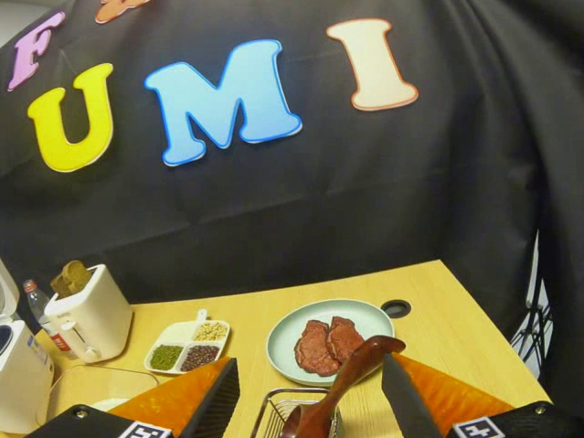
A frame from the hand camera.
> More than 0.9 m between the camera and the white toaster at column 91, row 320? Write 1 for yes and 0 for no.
0
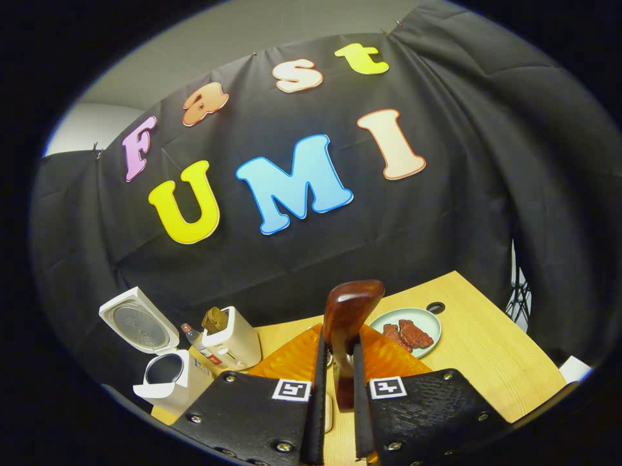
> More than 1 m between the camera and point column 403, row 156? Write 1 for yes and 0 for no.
0
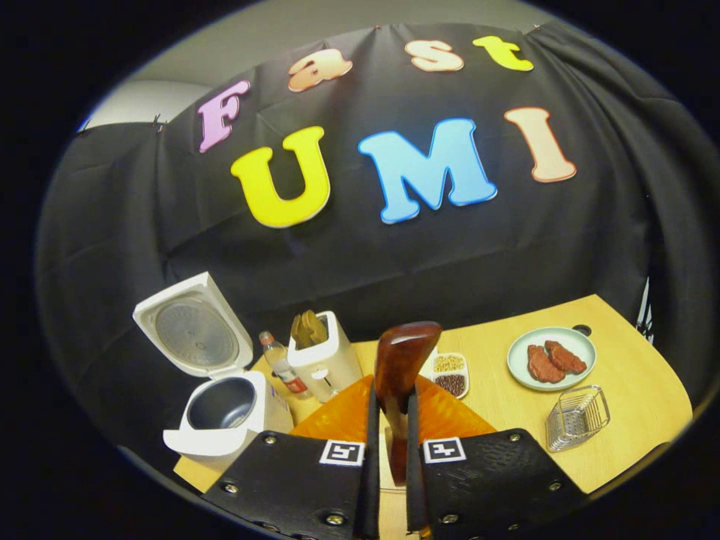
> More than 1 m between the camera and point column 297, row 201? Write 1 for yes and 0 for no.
0
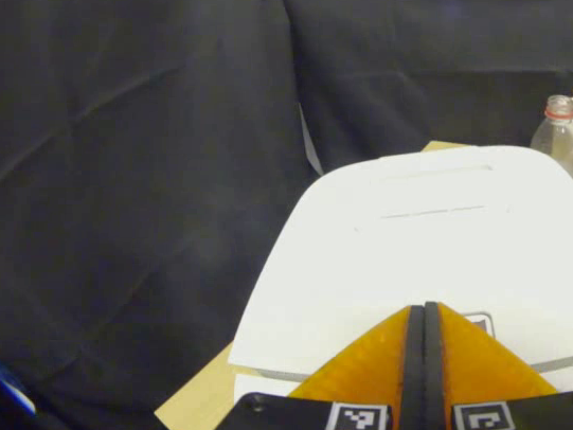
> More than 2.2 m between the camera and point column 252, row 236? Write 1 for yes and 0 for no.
0
